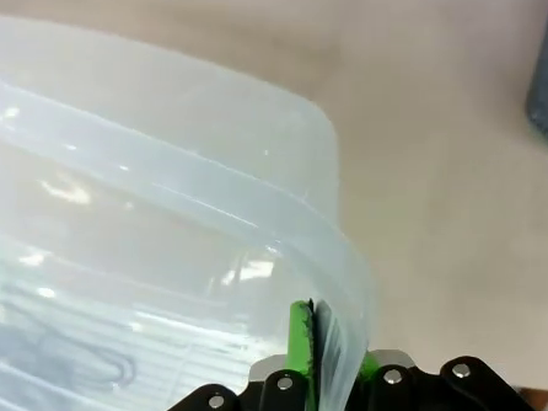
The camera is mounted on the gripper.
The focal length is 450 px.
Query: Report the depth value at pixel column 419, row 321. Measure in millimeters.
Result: 392 mm
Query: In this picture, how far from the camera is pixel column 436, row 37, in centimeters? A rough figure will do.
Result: 28 cm
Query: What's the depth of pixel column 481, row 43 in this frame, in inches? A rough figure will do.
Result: 11 in
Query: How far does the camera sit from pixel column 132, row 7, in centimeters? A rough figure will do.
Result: 30 cm
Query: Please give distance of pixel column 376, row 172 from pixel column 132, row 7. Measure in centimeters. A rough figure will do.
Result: 22 cm
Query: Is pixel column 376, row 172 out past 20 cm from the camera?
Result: Yes
